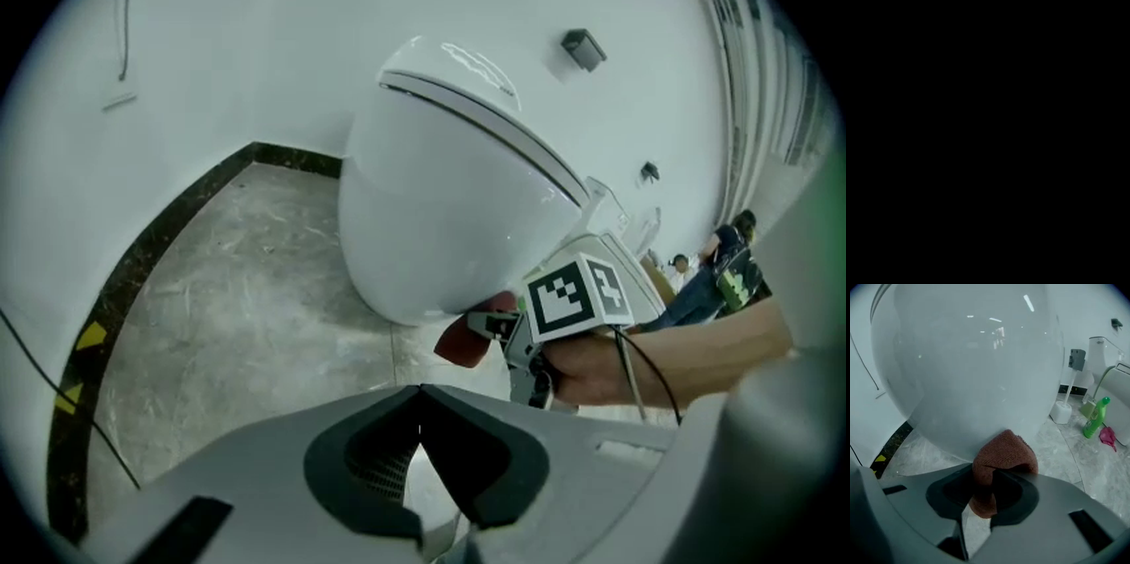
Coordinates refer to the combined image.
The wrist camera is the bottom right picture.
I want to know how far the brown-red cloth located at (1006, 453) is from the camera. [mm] about 79mm
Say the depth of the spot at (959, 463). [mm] about 301mm
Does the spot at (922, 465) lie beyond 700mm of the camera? no
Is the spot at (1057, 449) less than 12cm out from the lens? no
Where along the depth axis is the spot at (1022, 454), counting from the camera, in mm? about 77mm
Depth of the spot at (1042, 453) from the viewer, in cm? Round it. about 29cm
